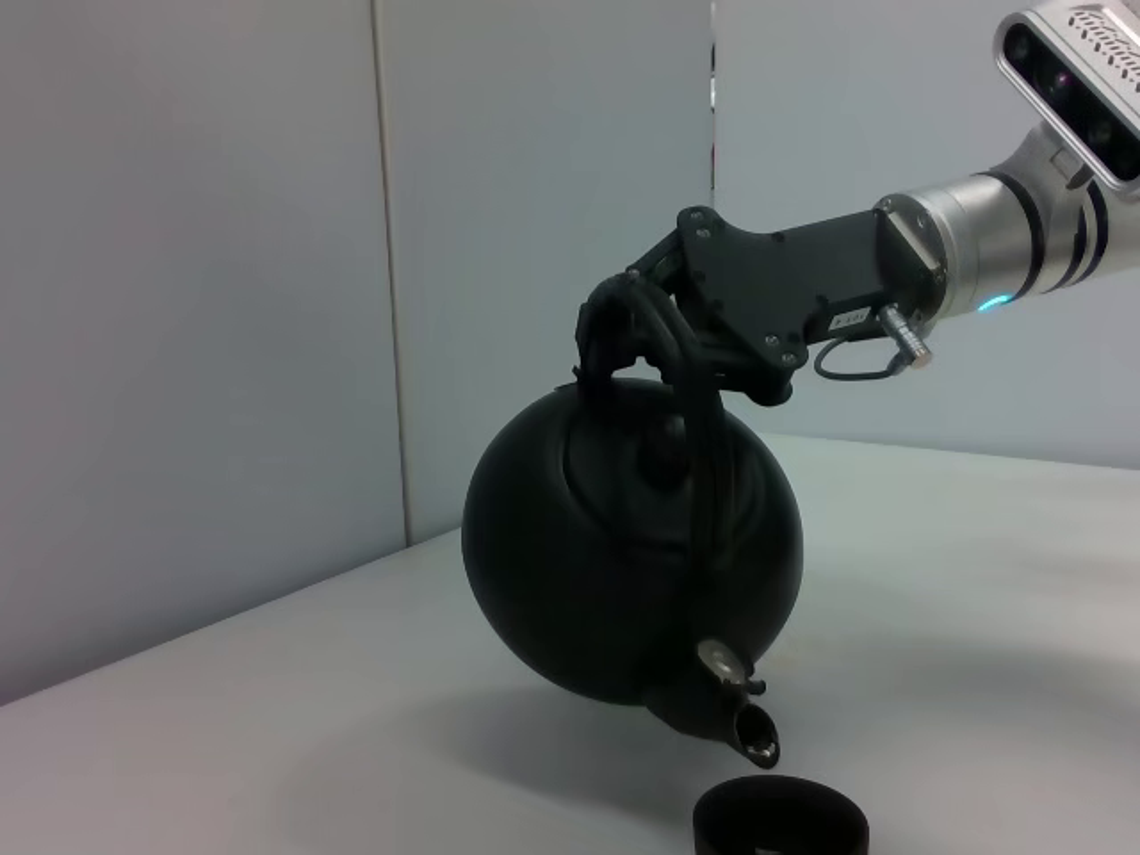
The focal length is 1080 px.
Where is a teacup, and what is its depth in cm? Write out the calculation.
Pixel: (779, 825)
Edges: (693, 814), (864, 814)
Size in pixels = 864 - 693 = 171 px
Actual size ≈ 5.1 cm
Depth = focal length * actual size / size in pixels = 1080 * 5.1 / 171 = 32.2 cm
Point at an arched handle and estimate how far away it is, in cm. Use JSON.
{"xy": [604, 328], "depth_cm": 37.7}
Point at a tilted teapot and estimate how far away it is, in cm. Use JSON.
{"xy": [622, 553], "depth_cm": 35.5}
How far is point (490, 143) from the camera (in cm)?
72.2
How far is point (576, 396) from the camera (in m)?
0.393
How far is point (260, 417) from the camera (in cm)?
59.5
